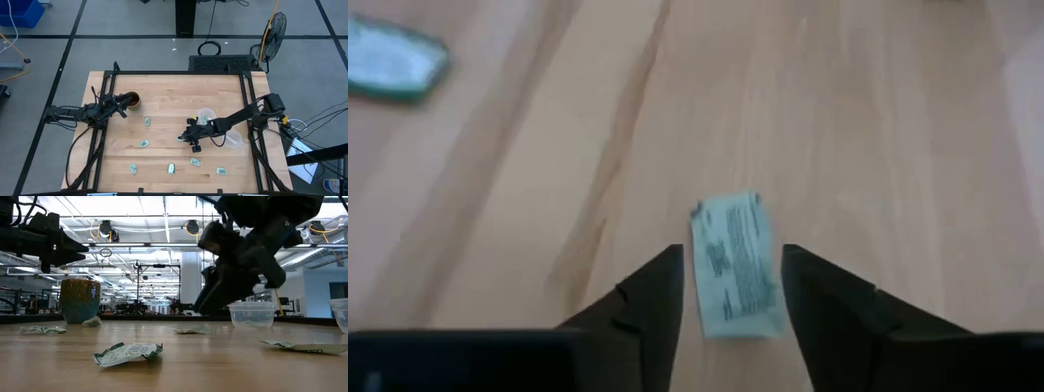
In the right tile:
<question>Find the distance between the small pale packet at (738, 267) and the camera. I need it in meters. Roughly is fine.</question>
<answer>The depth is 0.14 meters.</answer>
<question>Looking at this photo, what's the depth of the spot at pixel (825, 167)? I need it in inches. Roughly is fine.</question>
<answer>It's 6 inches away.</answer>
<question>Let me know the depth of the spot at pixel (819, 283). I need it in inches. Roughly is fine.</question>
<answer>That's 3 inches.</answer>
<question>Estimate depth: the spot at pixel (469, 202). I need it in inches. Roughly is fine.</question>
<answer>Estimated at 5 inches.</answer>
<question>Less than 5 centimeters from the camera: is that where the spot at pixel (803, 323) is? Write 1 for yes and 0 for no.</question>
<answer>0</answer>
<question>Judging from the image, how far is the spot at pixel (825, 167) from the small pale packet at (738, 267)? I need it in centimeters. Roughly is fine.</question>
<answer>~6 centimeters</answer>
